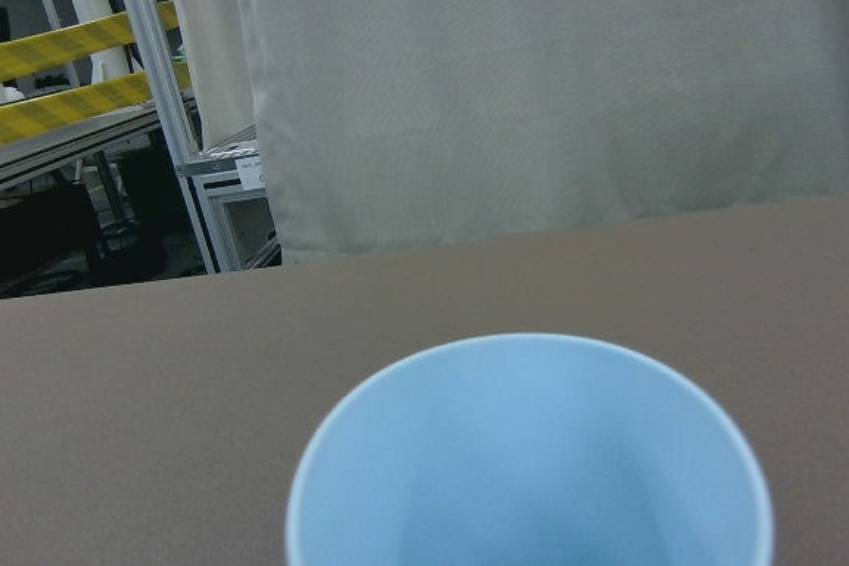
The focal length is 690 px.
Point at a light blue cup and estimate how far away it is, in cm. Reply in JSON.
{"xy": [495, 448], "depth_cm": 17.8}
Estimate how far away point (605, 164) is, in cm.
100.1
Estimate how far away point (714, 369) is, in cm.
26.4
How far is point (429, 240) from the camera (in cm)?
105.7
